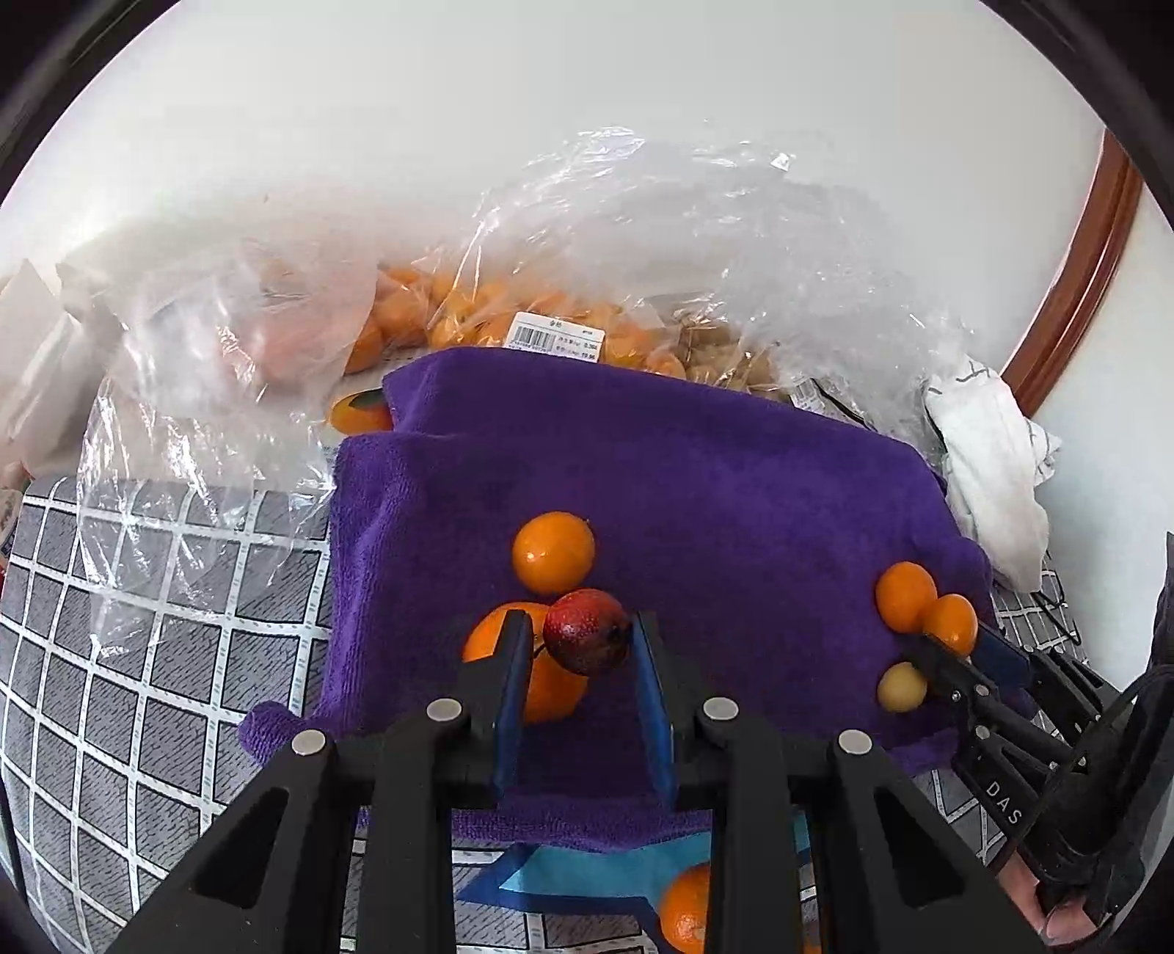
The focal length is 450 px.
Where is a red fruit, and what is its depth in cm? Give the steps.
Pixel: (588, 627)
Endpoints: (575, 672), (600, 591)
Size in pixels = √((600 - 575)² + (672 - 591)²) = 85 px
Actual size ≈ 2.4 cm
Depth = focal length × actual size / size in pixels = 450 × 2.4 / 85 = 12.7 cm
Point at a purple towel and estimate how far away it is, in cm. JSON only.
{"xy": [752, 521], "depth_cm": 23.0}
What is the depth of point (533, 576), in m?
0.17
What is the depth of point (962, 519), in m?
0.27
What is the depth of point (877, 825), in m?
0.04
